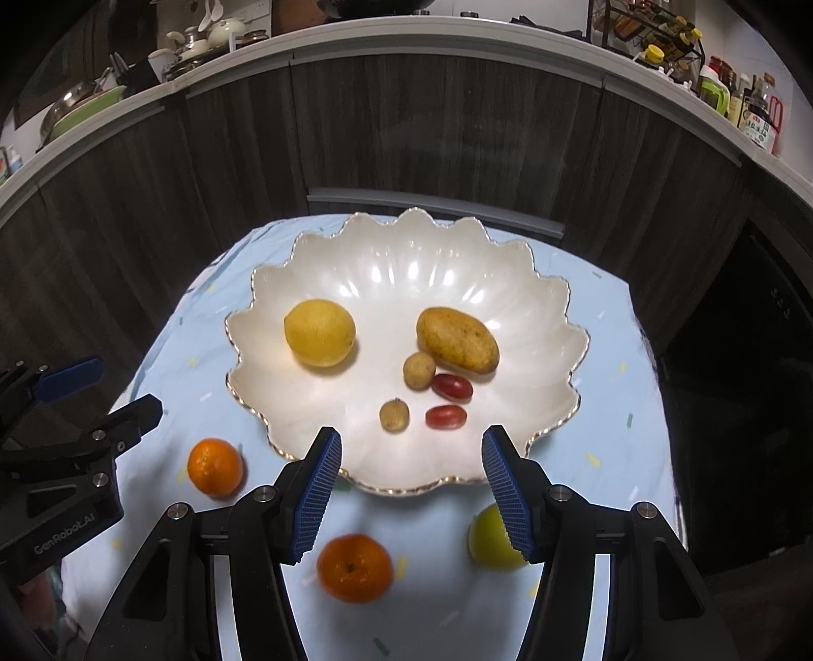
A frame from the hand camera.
Which way do you tap the lemon, right or left in this view, to open the gap between it and the green fruit at [492, 540]? -> Left
If a pointer landed on the green fruit at [492, 540] when it was meant for the lemon, which direction would correct it, left or right? -> Left
Assuming the lemon and the green fruit at [492, 540] were identical in real size, which would cover fewer pixels, the green fruit at [492, 540] or the lemon? -> The lemon
